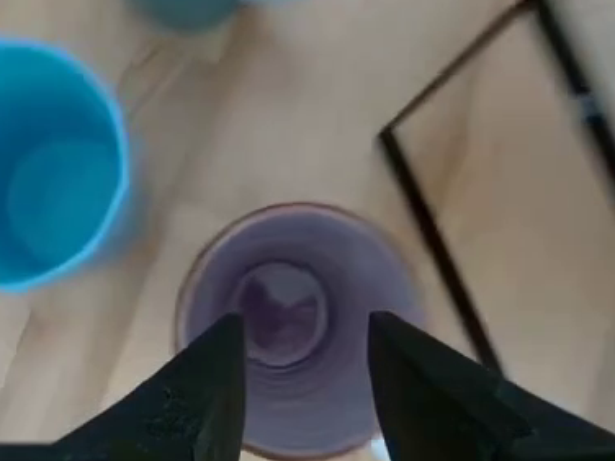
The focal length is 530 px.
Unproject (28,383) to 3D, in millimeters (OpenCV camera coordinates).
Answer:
(-141, 77, 255)

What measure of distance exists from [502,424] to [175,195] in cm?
23.5

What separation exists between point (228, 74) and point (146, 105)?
4.7cm

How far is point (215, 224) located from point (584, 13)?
0.615 ft

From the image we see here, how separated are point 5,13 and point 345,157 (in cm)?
19.8

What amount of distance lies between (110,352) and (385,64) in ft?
0.704

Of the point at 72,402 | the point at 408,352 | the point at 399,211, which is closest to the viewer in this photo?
the point at 408,352

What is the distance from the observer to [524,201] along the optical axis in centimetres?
30.6

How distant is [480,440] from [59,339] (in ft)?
0.805

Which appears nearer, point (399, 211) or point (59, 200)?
point (59, 200)

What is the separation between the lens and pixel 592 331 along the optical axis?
0.998 feet

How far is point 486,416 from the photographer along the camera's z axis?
0.066 m

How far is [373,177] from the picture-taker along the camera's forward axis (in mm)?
294

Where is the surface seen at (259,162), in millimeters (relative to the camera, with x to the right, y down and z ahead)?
(-26, -36, 285)

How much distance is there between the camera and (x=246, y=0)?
0.283 meters

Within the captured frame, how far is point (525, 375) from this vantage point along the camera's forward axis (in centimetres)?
29.6

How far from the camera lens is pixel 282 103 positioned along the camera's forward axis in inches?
11.43

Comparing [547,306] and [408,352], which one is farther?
[547,306]

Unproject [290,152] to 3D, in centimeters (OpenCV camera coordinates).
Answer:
(-1.0, -4.2, 28.8)

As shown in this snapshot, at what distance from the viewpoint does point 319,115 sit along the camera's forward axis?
29.3 centimetres

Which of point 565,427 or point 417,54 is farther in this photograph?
point 417,54

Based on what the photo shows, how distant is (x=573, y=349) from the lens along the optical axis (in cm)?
30.2

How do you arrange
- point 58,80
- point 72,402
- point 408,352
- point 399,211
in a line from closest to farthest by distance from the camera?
1. point 408,352
2. point 58,80
3. point 72,402
4. point 399,211
